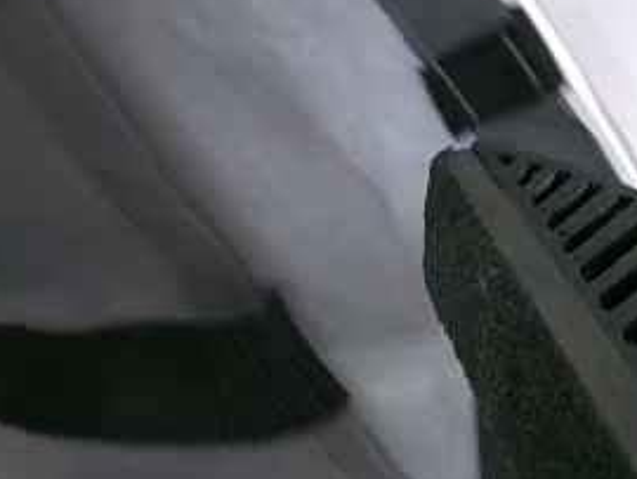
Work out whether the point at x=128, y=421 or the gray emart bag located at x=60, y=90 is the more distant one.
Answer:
The point at x=128, y=421
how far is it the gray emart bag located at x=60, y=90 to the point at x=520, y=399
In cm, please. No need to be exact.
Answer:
11 centimetres
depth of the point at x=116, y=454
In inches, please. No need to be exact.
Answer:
10 inches
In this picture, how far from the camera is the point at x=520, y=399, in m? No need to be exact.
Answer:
0.09 metres
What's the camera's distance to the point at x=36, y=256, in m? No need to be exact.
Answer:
0.21 metres
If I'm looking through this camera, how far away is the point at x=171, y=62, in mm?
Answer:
166 millimetres
